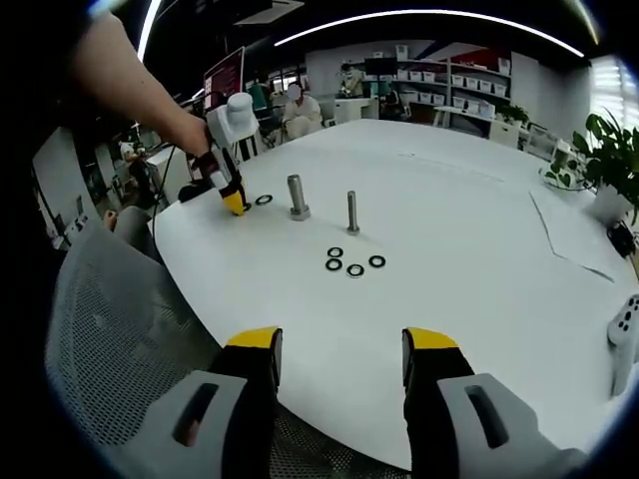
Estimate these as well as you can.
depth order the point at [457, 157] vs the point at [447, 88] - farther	The point at [447, 88].
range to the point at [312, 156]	22 inches.
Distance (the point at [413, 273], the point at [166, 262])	15 inches.
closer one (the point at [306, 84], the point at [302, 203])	The point at [302, 203].
